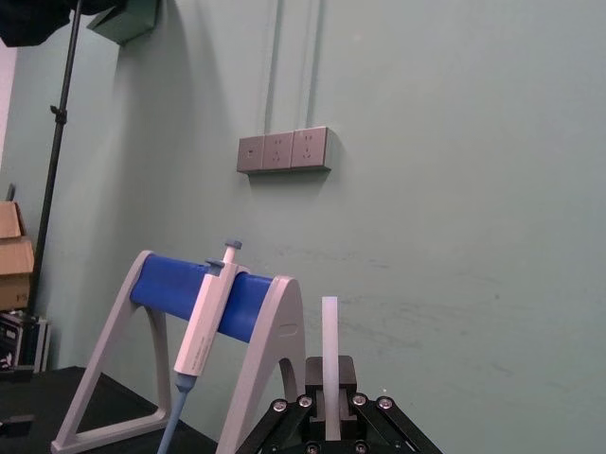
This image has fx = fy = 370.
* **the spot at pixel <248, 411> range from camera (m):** 0.331
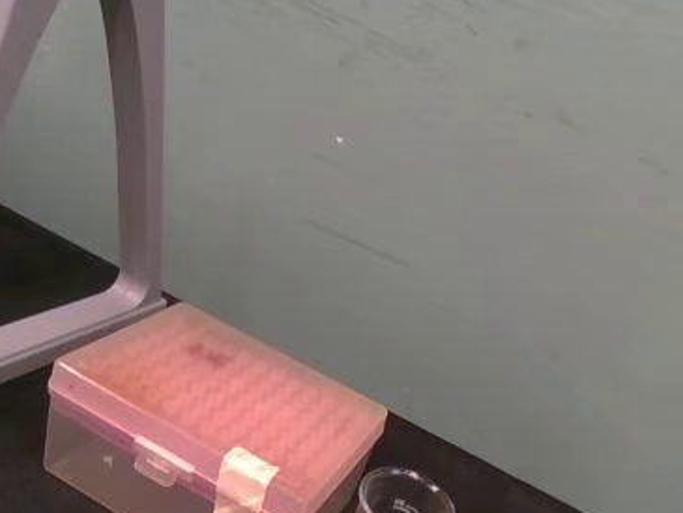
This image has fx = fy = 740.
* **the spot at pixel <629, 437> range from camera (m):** 0.631
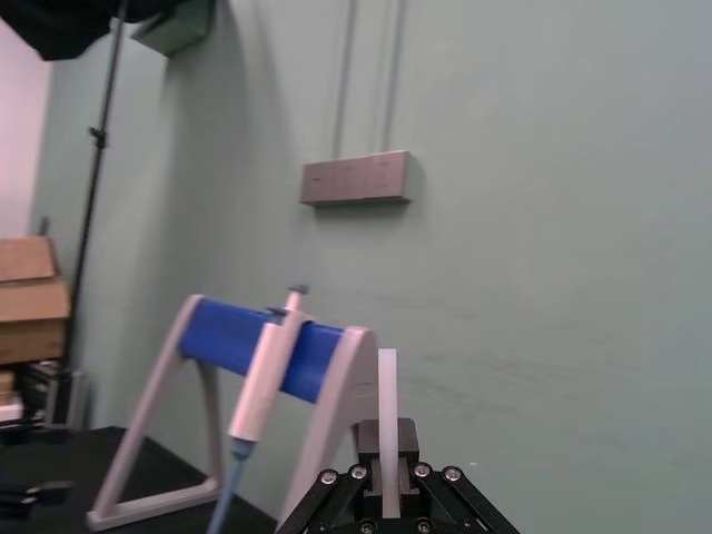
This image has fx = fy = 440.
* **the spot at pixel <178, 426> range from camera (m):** 1.190
